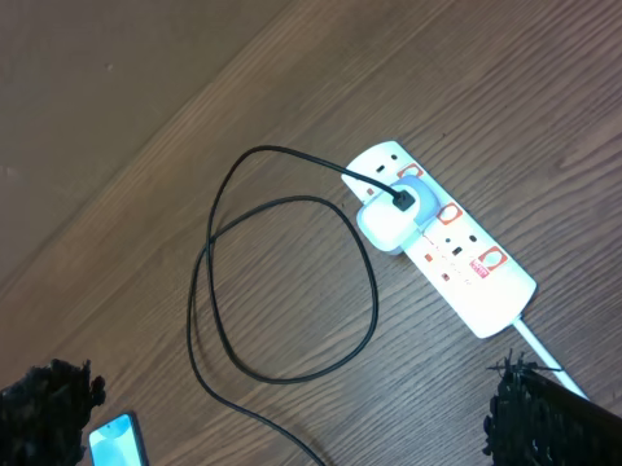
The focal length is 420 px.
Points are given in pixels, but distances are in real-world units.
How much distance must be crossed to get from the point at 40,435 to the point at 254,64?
0.542m

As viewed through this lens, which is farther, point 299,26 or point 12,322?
point 12,322

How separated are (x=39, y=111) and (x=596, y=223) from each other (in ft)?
1.946

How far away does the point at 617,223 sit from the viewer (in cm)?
35.6

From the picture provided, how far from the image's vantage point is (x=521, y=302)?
34.9 cm

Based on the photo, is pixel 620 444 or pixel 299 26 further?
pixel 299 26

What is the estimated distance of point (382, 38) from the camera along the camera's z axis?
484mm

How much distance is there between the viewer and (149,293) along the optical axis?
532mm

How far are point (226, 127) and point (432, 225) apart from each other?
0.990 feet

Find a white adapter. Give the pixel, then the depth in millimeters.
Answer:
(385, 219), 374 millimeters

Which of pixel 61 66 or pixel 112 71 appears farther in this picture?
pixel 112 71

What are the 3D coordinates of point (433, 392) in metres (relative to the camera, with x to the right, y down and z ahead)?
(0.109, 0.143, 0.381)

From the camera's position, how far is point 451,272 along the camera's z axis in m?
0.373

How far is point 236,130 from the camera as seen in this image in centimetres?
53.8

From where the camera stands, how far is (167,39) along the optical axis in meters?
0.500

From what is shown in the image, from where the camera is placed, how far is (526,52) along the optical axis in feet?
1.367

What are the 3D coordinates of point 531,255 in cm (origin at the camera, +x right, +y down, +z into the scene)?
(19.4, 2.0, 37.5)

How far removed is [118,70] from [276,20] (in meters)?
0.213
